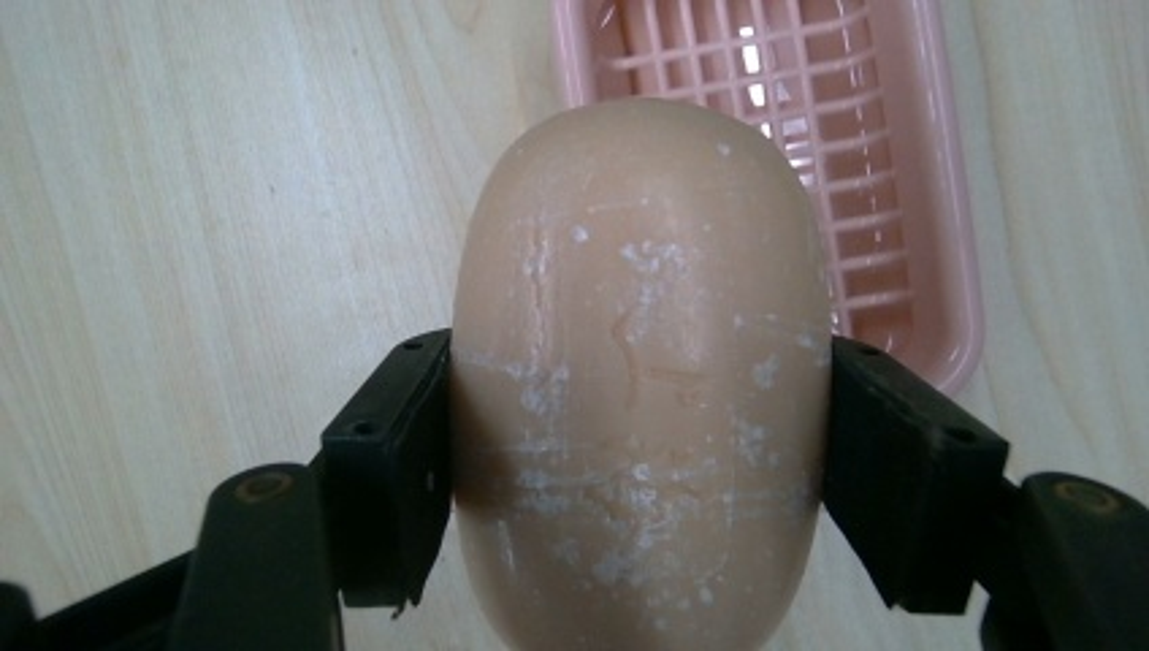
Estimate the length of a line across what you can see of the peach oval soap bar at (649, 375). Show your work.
Physical span ~ 5.1 cm
Edges: (453, 375), (827, 375)
Span in the image = 827 - 453 = 374 px
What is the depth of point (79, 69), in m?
0.165
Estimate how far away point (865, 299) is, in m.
0.141
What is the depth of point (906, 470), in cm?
6.9
